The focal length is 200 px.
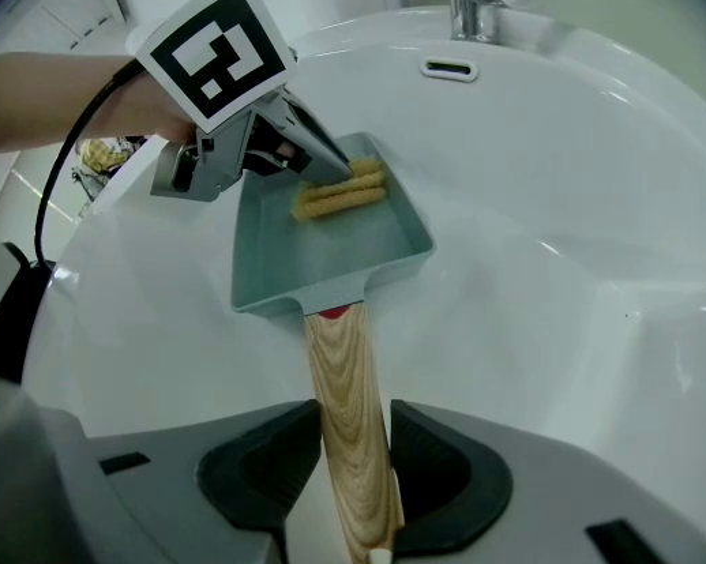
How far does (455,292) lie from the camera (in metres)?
0.151

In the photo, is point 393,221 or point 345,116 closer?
point 393,221

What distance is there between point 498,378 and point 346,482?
0.380ft

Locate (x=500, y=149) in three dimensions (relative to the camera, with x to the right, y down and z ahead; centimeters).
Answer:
(12.1, -11.3, 13.5)

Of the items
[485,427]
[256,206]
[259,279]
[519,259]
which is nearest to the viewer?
[485,427]

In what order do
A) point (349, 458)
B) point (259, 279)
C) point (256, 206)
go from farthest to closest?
point (256, 206), point (259, 279), point (349, 458)

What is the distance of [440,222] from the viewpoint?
187 millimetres

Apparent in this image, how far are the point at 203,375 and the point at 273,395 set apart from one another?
0.080m

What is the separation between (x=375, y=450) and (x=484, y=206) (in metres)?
0.218

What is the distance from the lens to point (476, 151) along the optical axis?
0.501ft

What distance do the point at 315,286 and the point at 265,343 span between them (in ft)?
0.240

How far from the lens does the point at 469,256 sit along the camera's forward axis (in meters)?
0.163

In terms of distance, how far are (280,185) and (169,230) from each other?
8.37 inches

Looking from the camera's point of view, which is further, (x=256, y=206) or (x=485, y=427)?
(x=256, y=206)

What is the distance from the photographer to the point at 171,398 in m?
0.149

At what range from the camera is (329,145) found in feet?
0.625

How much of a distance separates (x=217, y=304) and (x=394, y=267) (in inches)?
6.94

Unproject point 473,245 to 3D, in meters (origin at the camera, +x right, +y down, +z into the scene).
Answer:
(0.106, -0.033, 0.166)

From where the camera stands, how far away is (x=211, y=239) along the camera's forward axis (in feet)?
0.768

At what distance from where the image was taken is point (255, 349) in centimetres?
15.9

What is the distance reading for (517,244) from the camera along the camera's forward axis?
0.505 ft

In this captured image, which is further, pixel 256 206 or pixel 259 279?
pixel 256 206

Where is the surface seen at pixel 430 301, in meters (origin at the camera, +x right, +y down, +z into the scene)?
(0.060, 0.015, 0.153)
